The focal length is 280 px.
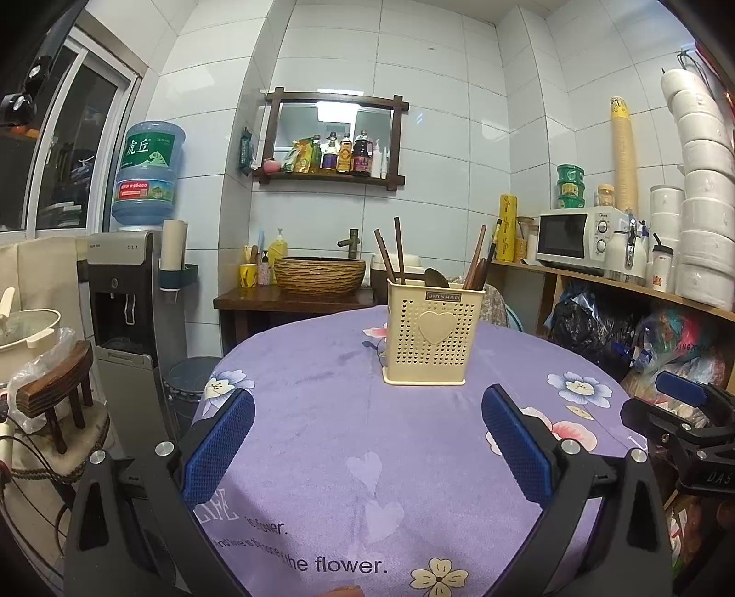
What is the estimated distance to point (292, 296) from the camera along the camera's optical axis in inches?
40.75

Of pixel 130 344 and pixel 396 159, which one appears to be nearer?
pixel 130 344

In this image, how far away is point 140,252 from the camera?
65.3 centimetres

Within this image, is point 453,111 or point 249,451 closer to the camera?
point 249,451

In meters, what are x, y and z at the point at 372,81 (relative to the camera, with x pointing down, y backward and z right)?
(-1.299, -1.233, 0.025)

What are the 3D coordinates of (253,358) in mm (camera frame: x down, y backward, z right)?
(88, -463, -203)

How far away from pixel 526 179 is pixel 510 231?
37.4cm

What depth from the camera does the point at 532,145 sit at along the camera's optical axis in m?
1.207

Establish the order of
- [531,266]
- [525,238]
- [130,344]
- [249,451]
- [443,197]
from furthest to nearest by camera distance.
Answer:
1. [443,197]
2. [525,238]
3. [531,266]
4. [130,344]
5. [249,451]

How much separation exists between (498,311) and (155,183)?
1.415 metres

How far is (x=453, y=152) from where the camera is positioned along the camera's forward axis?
138.9 cm

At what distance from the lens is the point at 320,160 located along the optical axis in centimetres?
124.7

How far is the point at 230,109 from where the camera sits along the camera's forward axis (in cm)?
83.2

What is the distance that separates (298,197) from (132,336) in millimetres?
1021

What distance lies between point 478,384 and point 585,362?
1.119ft

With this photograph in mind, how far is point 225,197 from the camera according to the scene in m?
0.956

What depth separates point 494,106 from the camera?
4.398 feet
